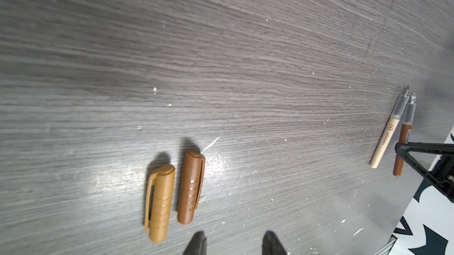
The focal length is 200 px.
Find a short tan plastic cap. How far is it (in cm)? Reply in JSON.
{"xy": [159, 204], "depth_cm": 14.0}
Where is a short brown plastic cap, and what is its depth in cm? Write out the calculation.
Position in the image: (189, 187)
Endpoints: (185, 224), (196, 150)
Size in the image = sqrt((196 - 185)^2 + (224 - 150)^2) = 75 px
Real size: about 5.9 cm
Distance = focal length * real size / size in the image = 200 * 5.9 / 75 = 15.7 cm
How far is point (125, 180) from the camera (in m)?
0.134
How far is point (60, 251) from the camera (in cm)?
13.0
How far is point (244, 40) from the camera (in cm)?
13.9
